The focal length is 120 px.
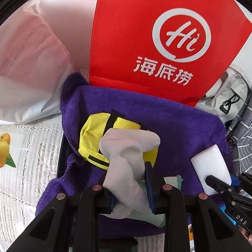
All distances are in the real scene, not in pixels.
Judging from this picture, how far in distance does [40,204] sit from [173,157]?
0.207 m

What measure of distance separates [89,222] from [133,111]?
0.178 metres

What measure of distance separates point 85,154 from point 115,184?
72 millimetres

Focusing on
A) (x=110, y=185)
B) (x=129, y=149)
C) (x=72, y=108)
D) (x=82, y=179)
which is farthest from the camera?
(x=72, y=108)

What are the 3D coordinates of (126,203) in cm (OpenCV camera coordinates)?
(0.0, 5.8, 7.7)

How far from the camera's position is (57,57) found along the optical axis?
0.124 meters

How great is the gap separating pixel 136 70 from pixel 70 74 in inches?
4.12

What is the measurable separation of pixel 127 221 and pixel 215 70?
268 millimetres

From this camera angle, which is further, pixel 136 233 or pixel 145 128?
pixel 145 128

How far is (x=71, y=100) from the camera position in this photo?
16.3cm

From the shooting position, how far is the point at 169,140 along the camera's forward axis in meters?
0.205

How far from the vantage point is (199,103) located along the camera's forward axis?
0.276 metres

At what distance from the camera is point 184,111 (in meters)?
0.221

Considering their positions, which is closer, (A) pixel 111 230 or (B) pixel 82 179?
(A) pixel 111 230

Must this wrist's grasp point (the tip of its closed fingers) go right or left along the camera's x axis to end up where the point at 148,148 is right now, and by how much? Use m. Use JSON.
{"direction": "right", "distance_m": 0.019}

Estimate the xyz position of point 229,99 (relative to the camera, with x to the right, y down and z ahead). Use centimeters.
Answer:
(25.5, -7.3, 20.8)

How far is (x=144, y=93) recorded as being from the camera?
8.00 inches

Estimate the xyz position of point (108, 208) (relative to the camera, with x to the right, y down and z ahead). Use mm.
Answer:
(-12, 51, 61)

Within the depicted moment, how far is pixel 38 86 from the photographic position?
117 mm

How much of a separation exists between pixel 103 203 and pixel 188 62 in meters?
0.199

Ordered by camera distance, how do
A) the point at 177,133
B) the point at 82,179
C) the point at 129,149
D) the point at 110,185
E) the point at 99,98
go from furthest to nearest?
the point at 177,133, the point at 99,98, the point at 82,179, the point at 129,149, the point at 110,185

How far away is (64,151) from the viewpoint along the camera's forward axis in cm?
12.7

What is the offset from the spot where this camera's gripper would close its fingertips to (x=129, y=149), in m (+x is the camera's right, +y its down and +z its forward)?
(-0.002, -0.024, -0.026)

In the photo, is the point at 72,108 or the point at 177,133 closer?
the point at 72,108

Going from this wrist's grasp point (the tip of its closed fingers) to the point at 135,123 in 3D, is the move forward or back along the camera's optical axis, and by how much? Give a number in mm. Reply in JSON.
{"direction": "forward", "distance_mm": 45}

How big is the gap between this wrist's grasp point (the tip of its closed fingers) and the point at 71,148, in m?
0.074

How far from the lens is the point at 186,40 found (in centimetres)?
11.3
